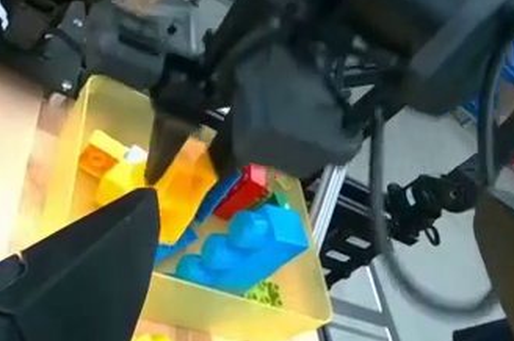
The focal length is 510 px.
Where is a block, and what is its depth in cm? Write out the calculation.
Position in the image: (245, 254)
Edges: (201, 284), (296, 213)
Apparent size = √((296 − 201)² + (284 − 213)²) = 119 px
True size ≈ 9.2 cm
Depth = focal length × true size ÷ apparent size = 510 × 9.2 ÷ 119 = 39.4 cm
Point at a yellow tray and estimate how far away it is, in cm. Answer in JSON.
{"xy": [112, 108], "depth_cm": 47.4}
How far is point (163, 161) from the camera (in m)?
0.315
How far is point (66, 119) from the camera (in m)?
0.478
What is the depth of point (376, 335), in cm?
212.7
